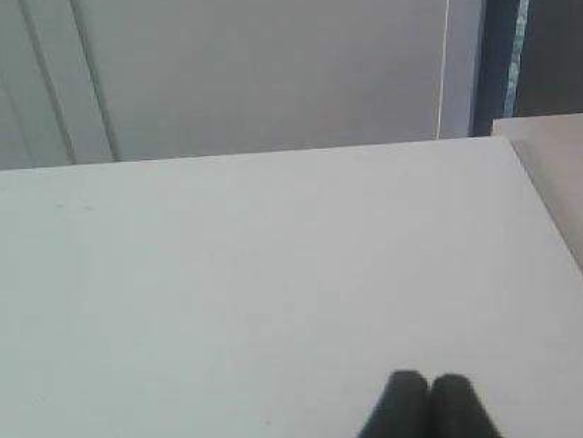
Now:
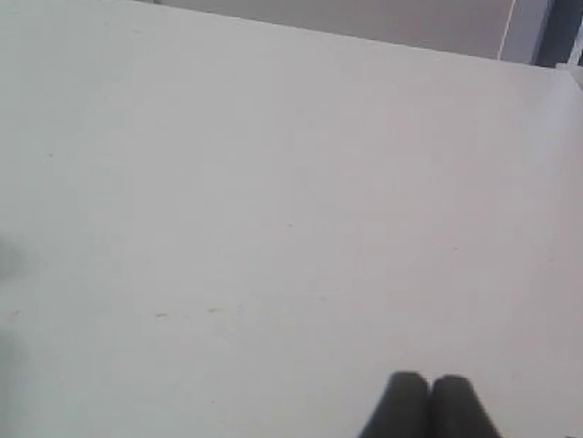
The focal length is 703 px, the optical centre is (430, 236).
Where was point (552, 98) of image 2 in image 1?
[496, 172]
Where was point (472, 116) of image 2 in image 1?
[424, 221]
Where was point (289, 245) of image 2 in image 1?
out of view
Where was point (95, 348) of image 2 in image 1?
out of view
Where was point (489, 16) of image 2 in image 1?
[424, 69]
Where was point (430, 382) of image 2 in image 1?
on the gripper
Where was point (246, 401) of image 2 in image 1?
out of view
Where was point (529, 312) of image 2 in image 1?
out of view
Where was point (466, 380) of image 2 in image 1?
on the gripper
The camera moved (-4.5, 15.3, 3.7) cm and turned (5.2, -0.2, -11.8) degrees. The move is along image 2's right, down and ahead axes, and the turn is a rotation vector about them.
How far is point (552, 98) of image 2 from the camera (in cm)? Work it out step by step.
Same point in image 1: (496, 172)
Lens distortion: small
With the camera's turn undone = (496, 172) rotated by (-5.2, 0.2, 11.8) degrees = (503, 251)
Parallax in y = 251 − 98 = 153 px
Pixels from centre = 251 − 236 = 15 px
Depth = (focal length × move down − pixels from centre × move ahead) / parallax = (703 × 15.3 − 15 × 3.7) / 153 = (10755.9 − 55.5) / 153 = 10700.4 / 153 = 69.9 cm
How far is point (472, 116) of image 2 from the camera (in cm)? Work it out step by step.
Same point in image 1: (424, 221)
Lens distortion: small
With the camera's turn undone = (424, 221) rotated by (-5.2, 0.2, 11.8) degrees = (423, 284)
Parallax in y = 284 − 116 = 168 px
Pixels from centre = 284 − 236 = 48 px
Depth = (focal length × move down − pixels from centre × move ahead) / parallax = (703 × 15.3 − 48 × 3.7) / 168 = (10755.9 − 177.6) / 168 = 10578.3 / 168 = 63.0 cm
